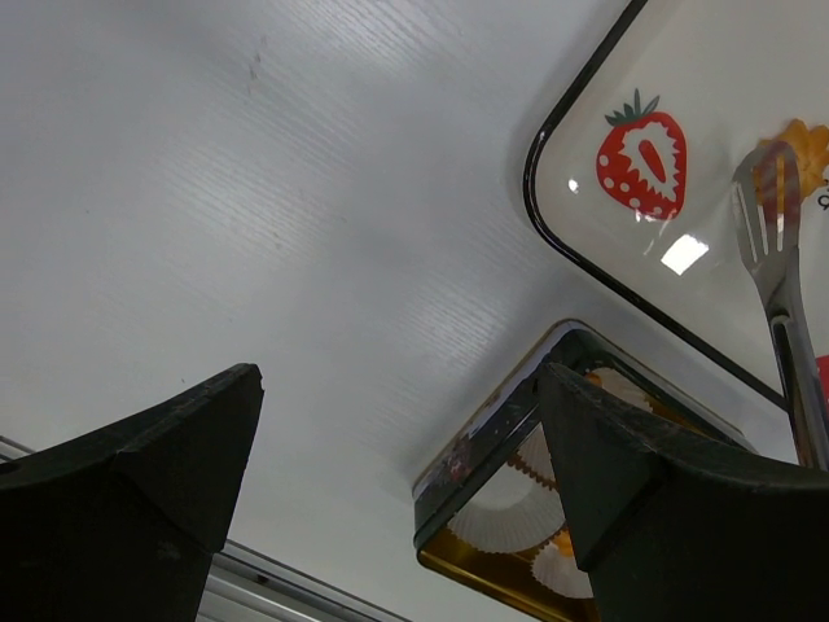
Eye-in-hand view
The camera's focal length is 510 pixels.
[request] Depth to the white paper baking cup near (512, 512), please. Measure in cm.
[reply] 35.0
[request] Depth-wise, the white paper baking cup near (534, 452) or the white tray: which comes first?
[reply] white tray
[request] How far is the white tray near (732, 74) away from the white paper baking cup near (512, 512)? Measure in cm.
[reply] 28.8
